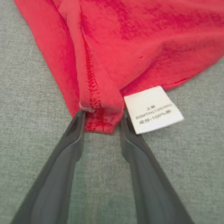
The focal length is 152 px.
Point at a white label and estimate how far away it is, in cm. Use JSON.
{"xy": [152, 109], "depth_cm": 9.4}
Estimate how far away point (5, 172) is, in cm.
9.3
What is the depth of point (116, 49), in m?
0.124
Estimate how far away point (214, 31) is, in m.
0.116
